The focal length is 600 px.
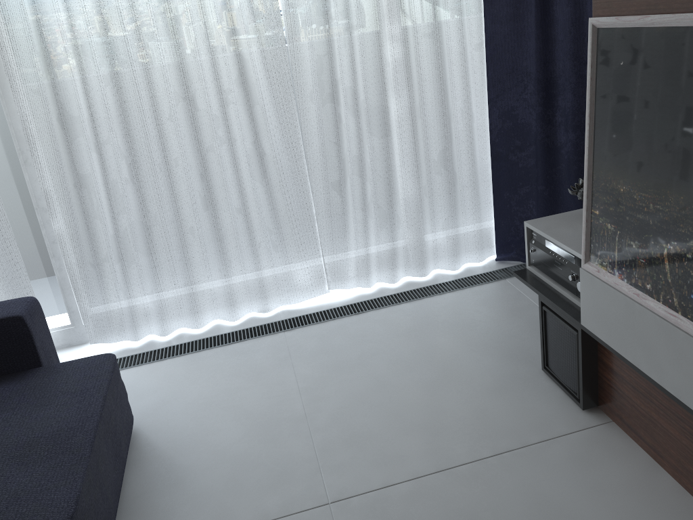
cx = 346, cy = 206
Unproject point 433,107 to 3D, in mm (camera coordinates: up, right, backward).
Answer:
(461, 404, -2777)

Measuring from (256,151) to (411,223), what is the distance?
838 millimetres

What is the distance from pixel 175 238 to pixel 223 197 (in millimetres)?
282

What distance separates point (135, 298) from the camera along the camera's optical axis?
2.71 m

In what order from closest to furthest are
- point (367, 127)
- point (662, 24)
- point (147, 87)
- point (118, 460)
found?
point (662, 24), point (118, 460), point (147, 87), point (367, 127)

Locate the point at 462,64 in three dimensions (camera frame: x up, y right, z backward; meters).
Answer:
(0.65, 0.53, -2.75)

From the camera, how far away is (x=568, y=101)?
9.57 ft

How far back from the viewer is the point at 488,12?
8.83ft

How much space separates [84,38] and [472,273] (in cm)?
204

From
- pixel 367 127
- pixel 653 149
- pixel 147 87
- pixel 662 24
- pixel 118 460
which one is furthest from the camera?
pixel 367 127

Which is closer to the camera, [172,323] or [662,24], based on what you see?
[662,24]

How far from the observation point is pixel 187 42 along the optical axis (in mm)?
2474

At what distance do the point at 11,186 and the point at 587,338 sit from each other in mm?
2388

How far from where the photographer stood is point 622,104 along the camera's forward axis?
1486 mm

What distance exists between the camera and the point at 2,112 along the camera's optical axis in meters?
2.52

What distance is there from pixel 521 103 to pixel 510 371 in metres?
1.29

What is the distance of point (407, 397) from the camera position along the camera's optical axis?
2104mm

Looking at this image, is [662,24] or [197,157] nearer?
[662,24]

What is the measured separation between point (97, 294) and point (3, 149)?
0.74m

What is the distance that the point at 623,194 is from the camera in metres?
1.53

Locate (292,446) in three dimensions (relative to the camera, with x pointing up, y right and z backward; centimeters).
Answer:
(-78, -18, -195)

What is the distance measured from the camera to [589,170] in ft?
5.41

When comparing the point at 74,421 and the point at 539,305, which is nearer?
the point at 74,421
